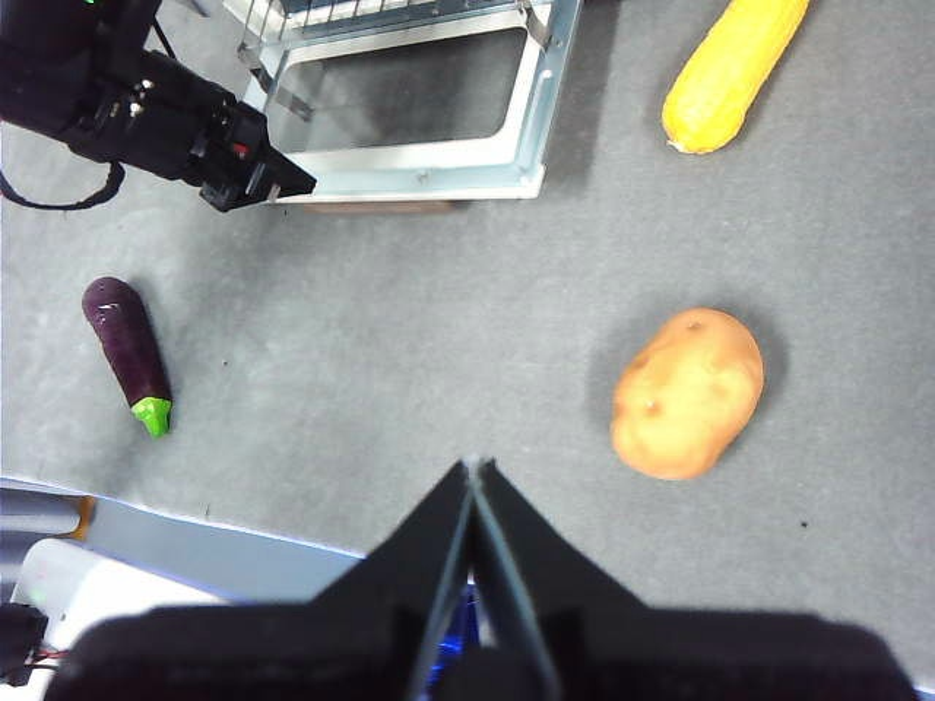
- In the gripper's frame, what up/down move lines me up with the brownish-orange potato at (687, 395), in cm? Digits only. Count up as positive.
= -6.5
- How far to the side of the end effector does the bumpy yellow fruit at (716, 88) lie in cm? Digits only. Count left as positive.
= -13.4
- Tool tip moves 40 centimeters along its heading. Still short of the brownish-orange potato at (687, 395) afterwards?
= No.
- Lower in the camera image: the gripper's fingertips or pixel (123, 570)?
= Pixel (123, 570).
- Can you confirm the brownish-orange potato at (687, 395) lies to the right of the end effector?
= Yes.
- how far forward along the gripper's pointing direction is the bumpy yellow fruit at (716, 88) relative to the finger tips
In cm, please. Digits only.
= 28.4
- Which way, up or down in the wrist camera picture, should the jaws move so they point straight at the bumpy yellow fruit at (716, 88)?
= up
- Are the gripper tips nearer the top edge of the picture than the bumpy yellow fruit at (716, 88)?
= No.
